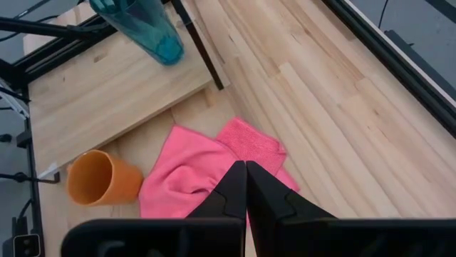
Report the depth value at the teal tumbler. A rough figure will do.
=> Depth: 33 centimetres.
Report the depth value at the orange mug. A rough figure will do.
=> Depth: 41 centimetres.
Report the depth value at the pink cloth located at <197, 158>. A rough figure will do.
=> Depth: 41 centimetres.
How wide must the gripper open to fit around the orange mug? A rough figure will do.
=> Roughly 8 centimetres.
